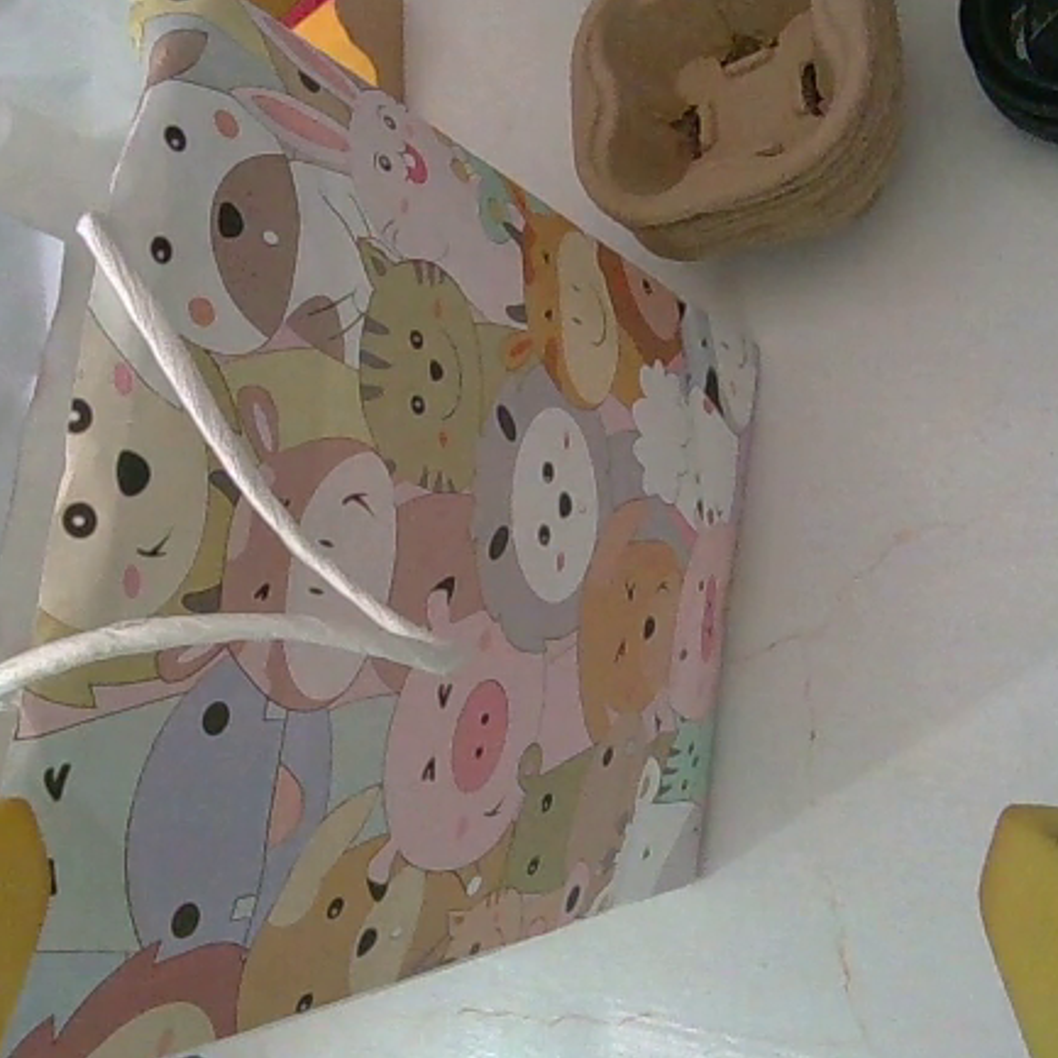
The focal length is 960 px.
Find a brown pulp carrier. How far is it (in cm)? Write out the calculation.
Pixel: (739, 72)
Opposite edges: (570, 89), (900, 89)
Span in the image = 900 - 570 = 330 px
Actual span ≈ 11.1 cm
Distance from the camera = focal length * actual span / span in the image = 960 * 11.1 / 330 = 32.3 cm
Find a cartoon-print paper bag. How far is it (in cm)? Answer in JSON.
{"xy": [458, 629], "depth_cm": 20.0}
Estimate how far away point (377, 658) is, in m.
0.179
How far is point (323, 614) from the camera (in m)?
0.163
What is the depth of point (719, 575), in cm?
33.2
